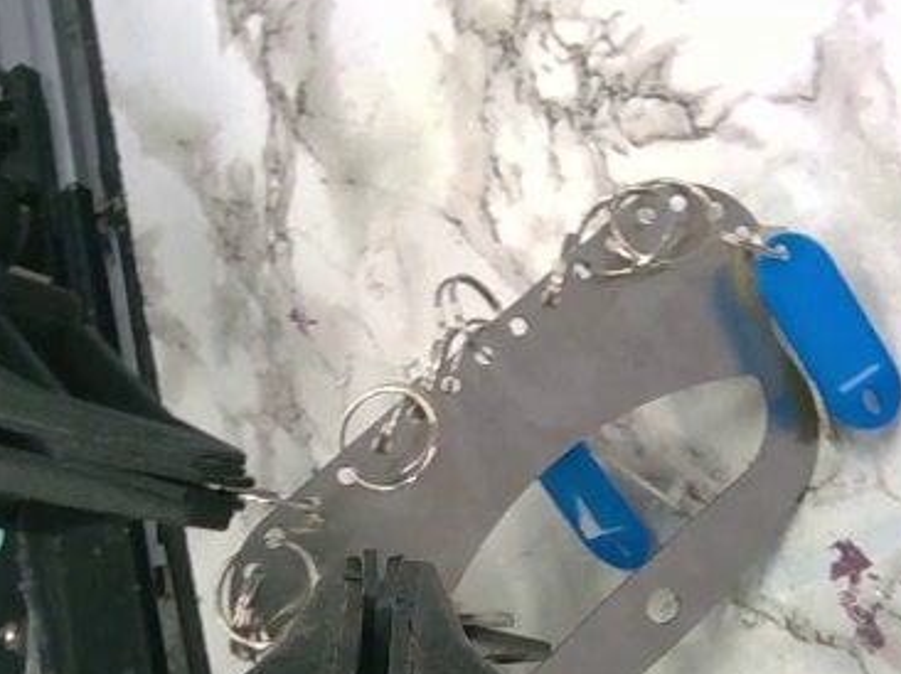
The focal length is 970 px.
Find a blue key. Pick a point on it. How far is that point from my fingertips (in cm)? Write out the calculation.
Where the fingertips would meet: pixel (393, 584), depth: about 14.9 cm
Blue key: pixel (825, 325), depth: about 21.3 cm
Forward = object depth - fingertip depth = 21.3 - 14.9 = 6.4 cm
Right of the fingertips: about 9.3 cm
Down from the fingertips: about -4.9 cm
Total distance = sqrt(forward^2 + right^2 + down^2) = sqrt(6.4^2 + 9.3^2 + (-4.9)^2) = 12.3 cm
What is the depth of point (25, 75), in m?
0.48
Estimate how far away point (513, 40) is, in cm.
30.6
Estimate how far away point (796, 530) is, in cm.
22.7
